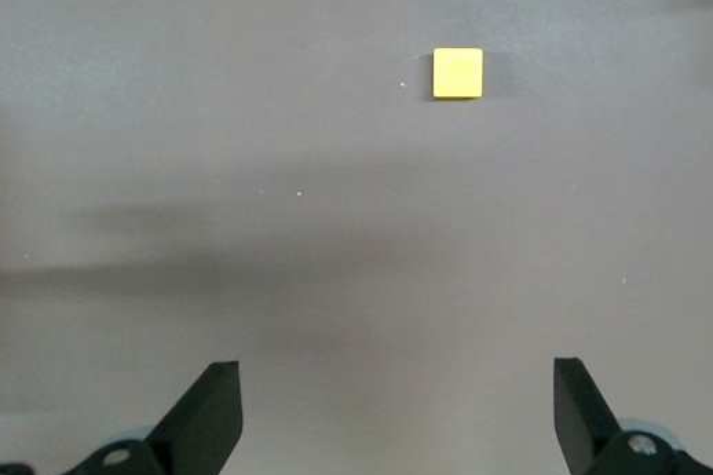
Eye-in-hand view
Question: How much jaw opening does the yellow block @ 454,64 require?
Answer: approx. 4.9 cm

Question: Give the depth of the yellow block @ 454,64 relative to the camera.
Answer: approx. 53.9 cm

